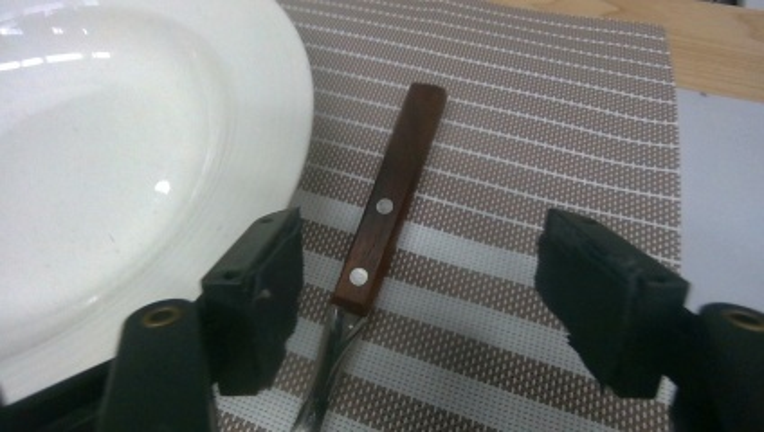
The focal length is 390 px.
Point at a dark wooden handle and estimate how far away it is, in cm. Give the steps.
Pixel: (366, 261)
Endpoints: (372, 191), (408, 204)
Apparent size = sqrt((408 - 372)^2 + (204 - 191)^2) = 38 px
Physical size: about 1.3 cm
Depth = focal length * physical size / apparent size = 390 * 1.3 / 38 = 13.3 cm
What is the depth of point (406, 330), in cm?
12.6
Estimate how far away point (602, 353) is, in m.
0.074
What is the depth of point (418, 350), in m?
0.123
